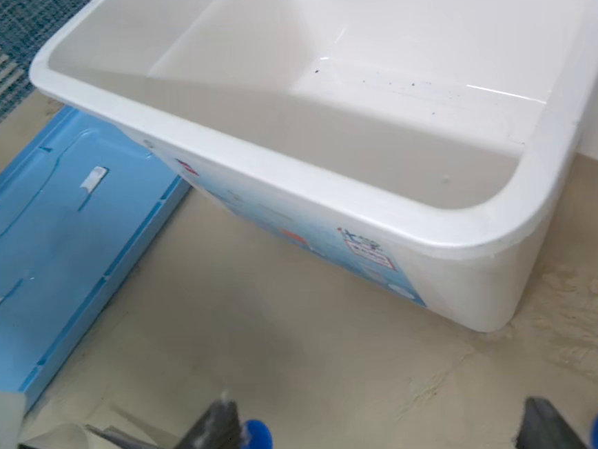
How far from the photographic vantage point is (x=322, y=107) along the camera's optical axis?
44.0 centimetres

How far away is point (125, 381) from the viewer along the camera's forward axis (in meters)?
0.392

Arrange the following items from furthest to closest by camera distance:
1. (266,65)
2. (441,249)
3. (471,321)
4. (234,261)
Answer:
1. (266,65)
2. (234,261)
3. (471,321)
4. (441,249)

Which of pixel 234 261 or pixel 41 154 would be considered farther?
pixel 41 154

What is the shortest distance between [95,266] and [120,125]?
9.03 inches

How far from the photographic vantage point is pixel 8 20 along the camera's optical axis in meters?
0.710

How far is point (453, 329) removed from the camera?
0.300 meters

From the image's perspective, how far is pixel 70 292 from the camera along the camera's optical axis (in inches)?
17.91

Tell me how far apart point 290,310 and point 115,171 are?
264mm

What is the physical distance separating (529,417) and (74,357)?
40.6 cm

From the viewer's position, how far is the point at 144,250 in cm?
44.8

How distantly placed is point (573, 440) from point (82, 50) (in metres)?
0.348

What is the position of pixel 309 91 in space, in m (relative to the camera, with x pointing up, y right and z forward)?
(0.125, 0.013, 0.460)

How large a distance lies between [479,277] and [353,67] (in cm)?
30.2

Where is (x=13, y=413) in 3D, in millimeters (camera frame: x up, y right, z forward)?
(-41, -66, 132)

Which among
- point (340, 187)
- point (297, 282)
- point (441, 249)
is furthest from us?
point (297, 282)

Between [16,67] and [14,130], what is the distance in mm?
137

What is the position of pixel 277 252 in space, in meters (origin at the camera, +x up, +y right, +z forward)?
(-0.019, -0.014, 0.389)

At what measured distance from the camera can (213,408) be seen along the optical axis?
9.9 centimetres

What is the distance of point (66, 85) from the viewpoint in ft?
0.945

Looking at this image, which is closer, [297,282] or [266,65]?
[297,282]

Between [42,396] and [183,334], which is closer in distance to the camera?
[183,334]

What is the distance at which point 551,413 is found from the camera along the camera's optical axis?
84mm
